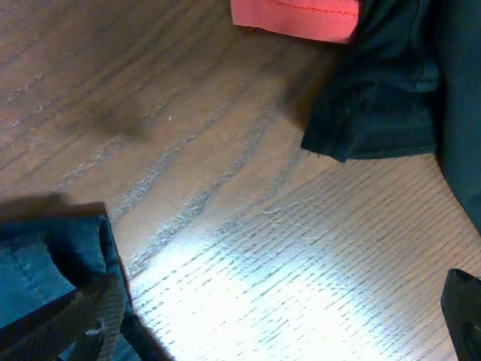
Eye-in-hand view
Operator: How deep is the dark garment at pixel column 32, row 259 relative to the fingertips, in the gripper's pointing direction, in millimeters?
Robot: The dark garment at pixel column 32, row 259: 43 mm.
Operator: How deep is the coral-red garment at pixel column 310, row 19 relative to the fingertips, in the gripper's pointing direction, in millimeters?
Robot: The coral-red garment at pixel column 310, row 19: 85 mm.
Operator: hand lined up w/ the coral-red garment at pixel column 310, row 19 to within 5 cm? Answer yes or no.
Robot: no
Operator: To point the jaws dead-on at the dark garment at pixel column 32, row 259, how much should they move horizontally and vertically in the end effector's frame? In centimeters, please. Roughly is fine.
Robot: Shift 11 cm to the left and 2 cm down.
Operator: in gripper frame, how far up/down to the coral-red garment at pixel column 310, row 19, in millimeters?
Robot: Go 76 mm up.
